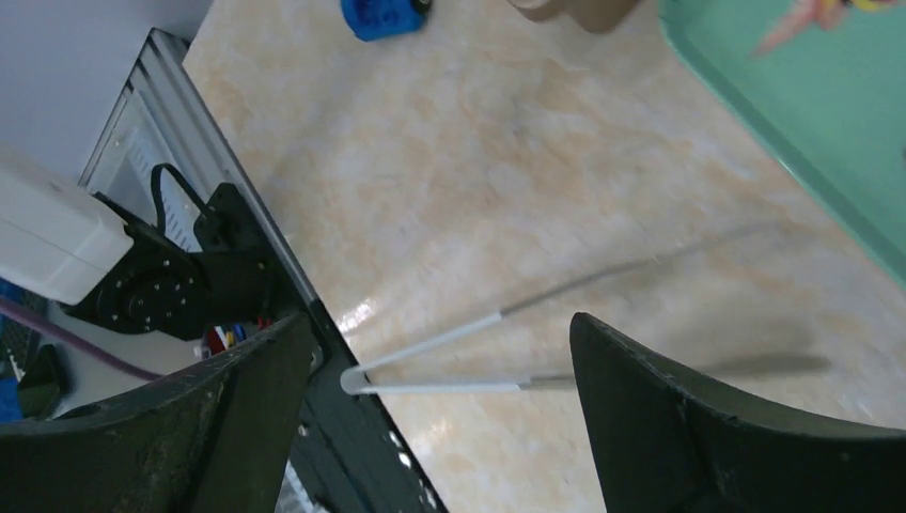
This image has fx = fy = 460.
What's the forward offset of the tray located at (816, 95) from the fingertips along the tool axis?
11.2 cm.
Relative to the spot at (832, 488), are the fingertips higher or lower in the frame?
Higher.
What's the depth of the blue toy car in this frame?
30.6 cm.
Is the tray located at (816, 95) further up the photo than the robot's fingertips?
Yes.
